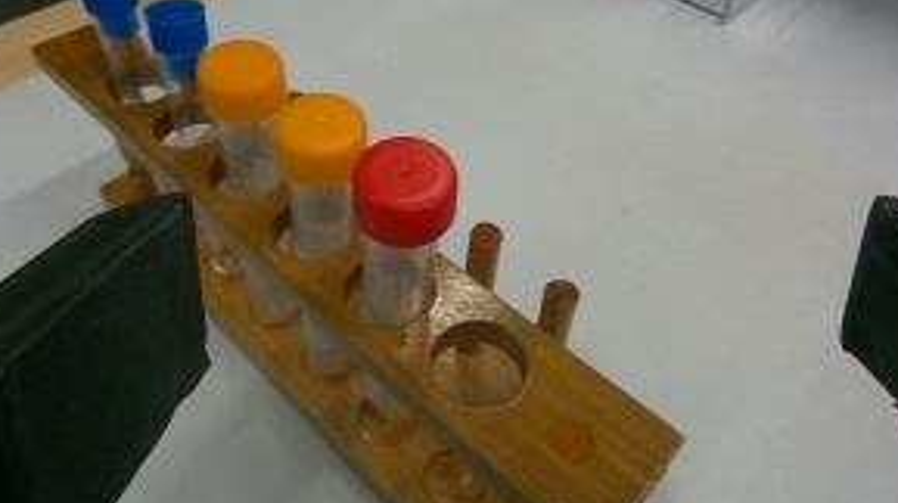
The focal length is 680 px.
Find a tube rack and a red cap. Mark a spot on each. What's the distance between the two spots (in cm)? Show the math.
Tube rack: pixel (529, 448), depth ≈ 14.1 cm
Red cap: pixel (408, 181), depth ≈ 13.6 cm
Offset across the image ≈ 6.1 cm
Depth offset = 14.1 - 13.6 = 0.5 cm
Distance = √(offset across the image² + depth offset²) = √(6.1² + 0.5²) = 6.1 cm
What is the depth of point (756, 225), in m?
0.307
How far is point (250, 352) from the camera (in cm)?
23.9
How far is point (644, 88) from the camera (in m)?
0.376
